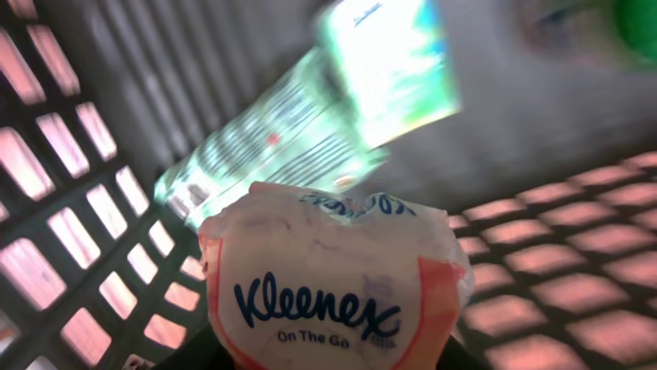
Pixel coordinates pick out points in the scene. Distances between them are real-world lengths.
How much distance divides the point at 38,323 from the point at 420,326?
13.5cm

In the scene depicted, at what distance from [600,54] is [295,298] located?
0.172 metres

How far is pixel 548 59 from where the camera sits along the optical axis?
0.200 metres

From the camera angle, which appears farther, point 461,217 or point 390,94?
point 461,217

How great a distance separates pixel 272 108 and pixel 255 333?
0.431ft

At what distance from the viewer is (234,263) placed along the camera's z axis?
6.3 cm

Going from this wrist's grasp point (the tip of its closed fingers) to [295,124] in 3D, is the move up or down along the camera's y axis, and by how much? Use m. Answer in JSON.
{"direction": "up", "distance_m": 0.066}

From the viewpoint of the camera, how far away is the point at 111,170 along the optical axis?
17.0cm

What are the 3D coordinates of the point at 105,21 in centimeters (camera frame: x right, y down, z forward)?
(-11.6, -8.5, 17.0)

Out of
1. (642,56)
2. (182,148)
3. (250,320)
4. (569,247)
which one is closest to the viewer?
(250,320)

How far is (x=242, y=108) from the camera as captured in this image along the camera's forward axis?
19.3cm

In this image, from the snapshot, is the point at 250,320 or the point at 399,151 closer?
the point at 250,320

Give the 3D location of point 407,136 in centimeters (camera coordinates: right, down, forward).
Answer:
(4.9, -3.1, 21.0)

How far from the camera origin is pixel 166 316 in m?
0.172

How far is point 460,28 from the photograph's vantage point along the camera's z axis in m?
0.188

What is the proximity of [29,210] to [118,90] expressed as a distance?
8.4cm

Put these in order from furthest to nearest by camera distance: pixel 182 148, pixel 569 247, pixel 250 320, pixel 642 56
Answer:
pixel 182 148
pixel 569 247
pixel 642 56
pixel 250 320

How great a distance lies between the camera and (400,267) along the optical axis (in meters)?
0.062

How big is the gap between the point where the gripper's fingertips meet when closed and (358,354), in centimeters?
3.7

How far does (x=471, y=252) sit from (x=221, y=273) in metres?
0.163

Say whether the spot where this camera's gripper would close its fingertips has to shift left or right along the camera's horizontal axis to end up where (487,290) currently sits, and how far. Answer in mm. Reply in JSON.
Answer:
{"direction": "right", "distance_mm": 79}

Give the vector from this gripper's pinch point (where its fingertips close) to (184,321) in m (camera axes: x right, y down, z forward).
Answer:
(-0.076, 0.038, 0.081)

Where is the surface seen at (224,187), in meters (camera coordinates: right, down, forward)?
(-0.060, 0.001, 0.190)

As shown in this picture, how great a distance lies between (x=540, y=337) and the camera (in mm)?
139

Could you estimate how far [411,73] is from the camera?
0.553 ft

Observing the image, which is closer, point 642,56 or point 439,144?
point 642,56

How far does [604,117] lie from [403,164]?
5.37 inches
